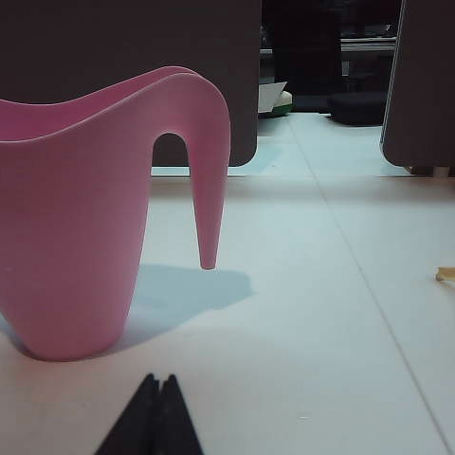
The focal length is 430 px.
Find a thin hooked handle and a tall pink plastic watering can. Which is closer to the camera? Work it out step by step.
Thin hooked handle: at (209, 180), depth ≈ 32.4 cm
Tall pink plastic watering can: at (57, 217), depth ≈ 26.7 cm
Comparison: 26.7 < 32.4
Closer: tall pink plastic watering can
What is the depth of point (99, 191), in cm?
26.8
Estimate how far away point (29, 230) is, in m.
0.27
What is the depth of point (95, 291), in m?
0.31
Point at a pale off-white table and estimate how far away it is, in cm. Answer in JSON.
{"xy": [320, 361], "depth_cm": 33.8}
